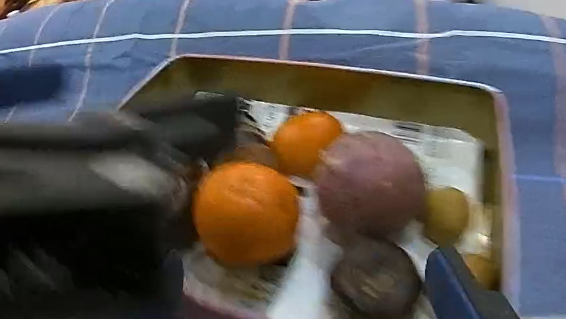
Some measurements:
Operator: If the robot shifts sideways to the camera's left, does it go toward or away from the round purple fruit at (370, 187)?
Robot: away from
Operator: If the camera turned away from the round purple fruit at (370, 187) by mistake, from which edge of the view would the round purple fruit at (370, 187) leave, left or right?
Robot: right
